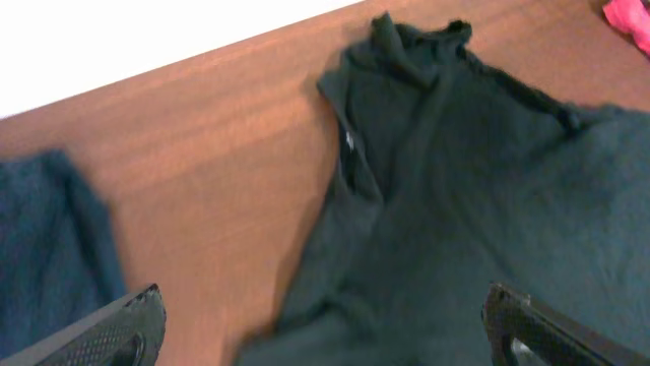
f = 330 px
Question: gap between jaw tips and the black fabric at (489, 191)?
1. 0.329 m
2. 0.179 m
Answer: 1

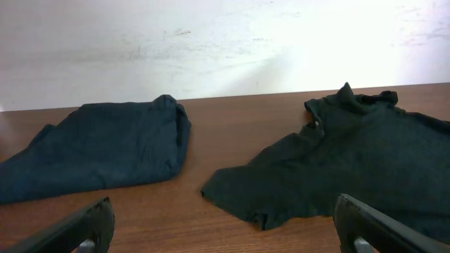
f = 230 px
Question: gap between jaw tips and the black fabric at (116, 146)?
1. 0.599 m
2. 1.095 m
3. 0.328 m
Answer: 3

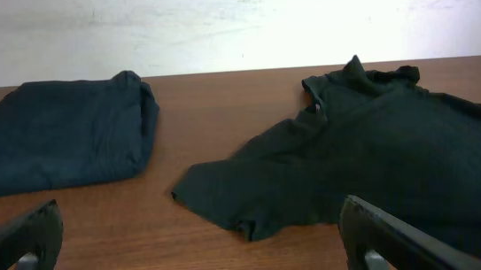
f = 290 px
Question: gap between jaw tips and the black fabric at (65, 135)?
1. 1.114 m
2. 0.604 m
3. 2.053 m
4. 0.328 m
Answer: 4

